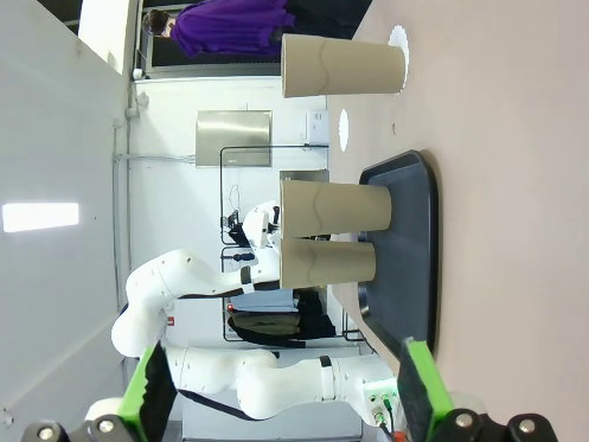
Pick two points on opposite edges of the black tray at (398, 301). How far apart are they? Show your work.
Physical span ≈ 26.1 cm
Edge pixels: (398, 157), (398, 354)
Span in the image = 354 − 157 = 197 px
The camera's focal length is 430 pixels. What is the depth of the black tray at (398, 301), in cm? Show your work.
Depth = focal length × physical span ÷ span in the image = 430 × 26.1 ÷ 197 = 57.0 cm
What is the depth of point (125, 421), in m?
0.098
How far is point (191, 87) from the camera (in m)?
4.201
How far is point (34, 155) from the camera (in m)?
2.548
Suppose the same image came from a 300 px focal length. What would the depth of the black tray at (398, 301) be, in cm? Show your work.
Depth = focal length × physical span ÷ span in the image = 300 × 26.1 ÷ 197 = 39.7 cm
